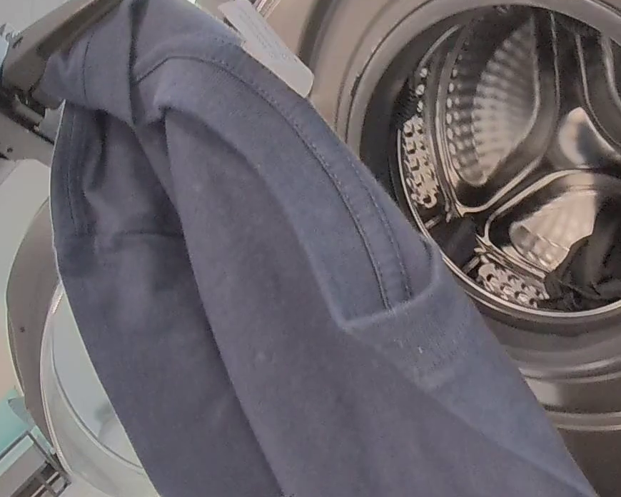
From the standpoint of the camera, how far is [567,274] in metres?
0.356

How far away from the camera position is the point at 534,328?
1.062 feet

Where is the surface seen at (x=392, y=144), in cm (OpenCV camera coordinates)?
(7.9, -10.8, 37.6)

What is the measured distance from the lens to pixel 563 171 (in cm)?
44.1

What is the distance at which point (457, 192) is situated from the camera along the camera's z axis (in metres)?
0.612

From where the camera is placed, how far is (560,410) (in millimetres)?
277

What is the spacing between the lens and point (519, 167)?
0.497m

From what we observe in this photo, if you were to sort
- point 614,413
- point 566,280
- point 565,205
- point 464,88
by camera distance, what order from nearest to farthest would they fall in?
point 614,413
point 566,280
point 565,205
point 464,88

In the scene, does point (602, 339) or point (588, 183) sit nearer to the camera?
point (602, 339)

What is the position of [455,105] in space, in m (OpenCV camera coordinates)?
(0.218, -0.241, 0.562)

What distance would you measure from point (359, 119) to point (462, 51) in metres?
0.321

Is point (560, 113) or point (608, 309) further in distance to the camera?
point (560, 113)

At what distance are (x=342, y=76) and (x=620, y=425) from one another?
410 millimetres

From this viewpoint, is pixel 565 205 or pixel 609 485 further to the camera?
pixel 565 205

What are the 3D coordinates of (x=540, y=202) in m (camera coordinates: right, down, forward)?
(0.338, -0.082, 0.489)

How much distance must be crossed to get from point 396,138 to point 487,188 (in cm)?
27.1

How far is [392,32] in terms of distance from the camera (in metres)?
0.266

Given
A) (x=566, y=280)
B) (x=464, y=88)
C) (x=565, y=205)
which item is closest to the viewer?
(x=566, y=280)

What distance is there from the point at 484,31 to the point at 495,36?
0.018m

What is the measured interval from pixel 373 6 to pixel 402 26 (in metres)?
0.039

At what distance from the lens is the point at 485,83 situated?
0.510 meters

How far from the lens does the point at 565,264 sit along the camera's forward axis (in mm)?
364

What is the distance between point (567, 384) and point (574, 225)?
0.298 m
